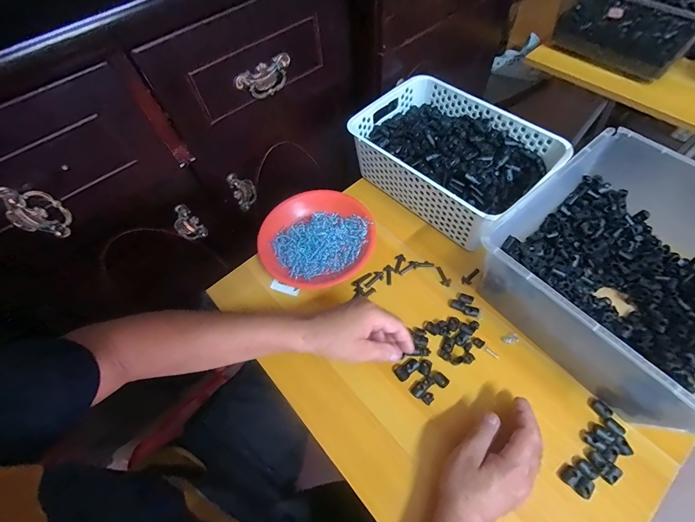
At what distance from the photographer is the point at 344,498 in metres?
0.482

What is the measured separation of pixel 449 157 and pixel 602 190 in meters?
0.236

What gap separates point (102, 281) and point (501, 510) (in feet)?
2.013

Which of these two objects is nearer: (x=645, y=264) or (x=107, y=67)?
(x=107, y=67)

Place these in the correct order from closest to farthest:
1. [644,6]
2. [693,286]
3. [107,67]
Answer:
[107,67] → [693,286] → [644,6]

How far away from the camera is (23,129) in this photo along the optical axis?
0.355 metres

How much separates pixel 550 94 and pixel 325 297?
5.065 feet

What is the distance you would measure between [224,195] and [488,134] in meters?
0.472

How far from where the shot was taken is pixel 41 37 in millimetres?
305

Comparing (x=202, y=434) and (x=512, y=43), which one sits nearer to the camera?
(x=202, y=434)

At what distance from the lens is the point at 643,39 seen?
26.70 inches

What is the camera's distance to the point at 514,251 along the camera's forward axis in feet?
1.511

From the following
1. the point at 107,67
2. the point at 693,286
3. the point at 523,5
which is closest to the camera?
the point at 107,67

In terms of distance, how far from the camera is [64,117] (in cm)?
36.9

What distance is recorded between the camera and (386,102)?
59.3cm

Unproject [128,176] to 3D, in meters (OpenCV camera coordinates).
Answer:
(-0.306, -0.118, 0.458)

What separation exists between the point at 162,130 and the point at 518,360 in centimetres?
58.3

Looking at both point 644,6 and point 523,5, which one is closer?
point 644,6

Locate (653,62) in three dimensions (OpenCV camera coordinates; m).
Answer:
(0.641, -0.415, 0.686)

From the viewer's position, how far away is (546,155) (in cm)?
52.2

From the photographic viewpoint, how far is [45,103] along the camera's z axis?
35.3cm

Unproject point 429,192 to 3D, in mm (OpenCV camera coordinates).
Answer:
(126, -106, 504)

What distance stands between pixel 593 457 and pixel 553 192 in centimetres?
34.5
